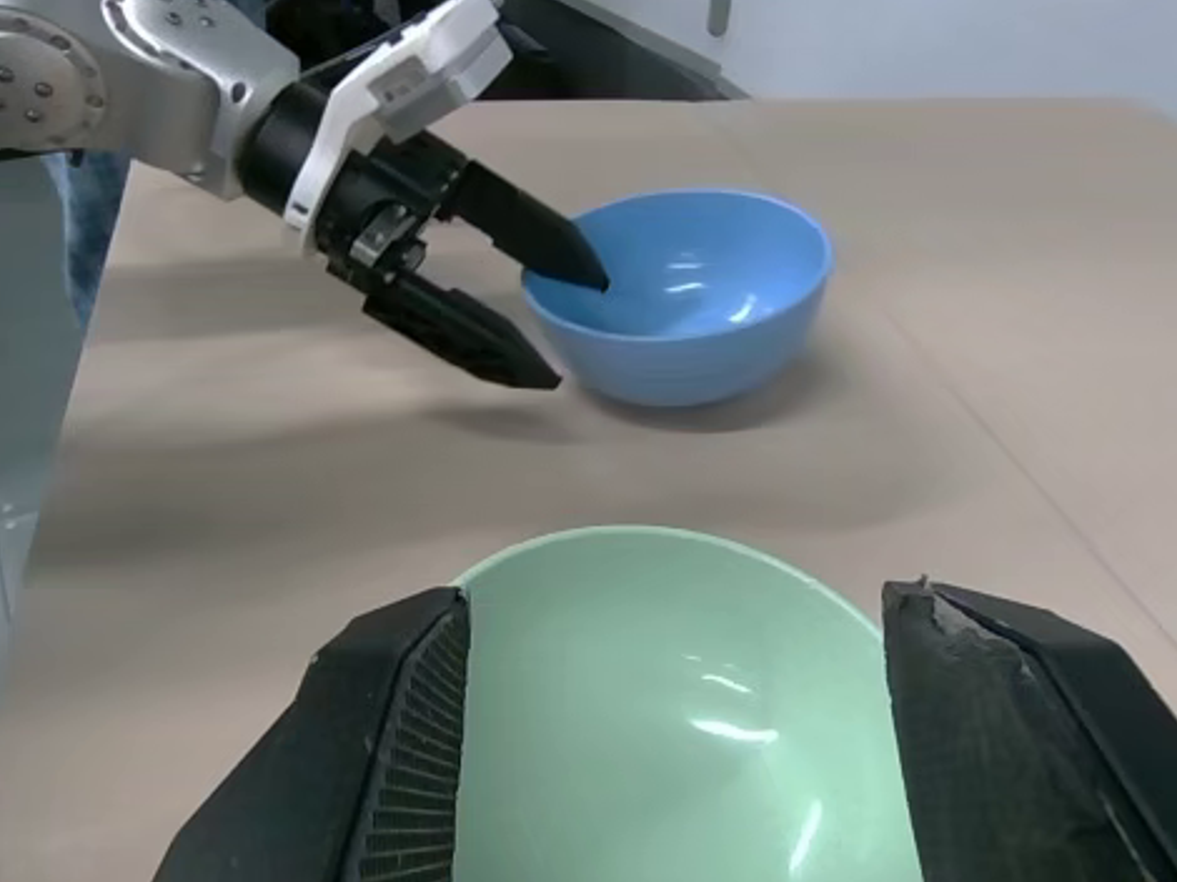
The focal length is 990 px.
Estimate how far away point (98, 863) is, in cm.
26.1
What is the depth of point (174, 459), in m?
0.383
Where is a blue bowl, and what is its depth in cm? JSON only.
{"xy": [714, 271], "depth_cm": 45.3}
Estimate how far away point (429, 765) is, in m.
0.079
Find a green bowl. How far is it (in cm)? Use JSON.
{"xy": [687, 860], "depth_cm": 25.6}
